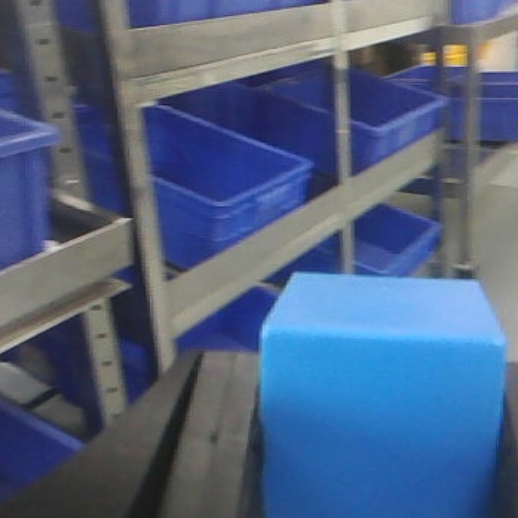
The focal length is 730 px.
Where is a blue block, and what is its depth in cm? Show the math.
Position in the image: (383, 374)
Endpoints: (263, 410), (500, 421)
Size in the image = √((500 − 263)² + (421 − 410)²) = 237 px
True size ≈ 3.3 cm
Distance from the camera = focal length × true size ÷ size in the image = 730 × 3.3 ÷ 237 = 10.2 cm
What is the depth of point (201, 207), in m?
1.28
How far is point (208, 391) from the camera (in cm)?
10.4
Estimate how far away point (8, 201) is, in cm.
86.8
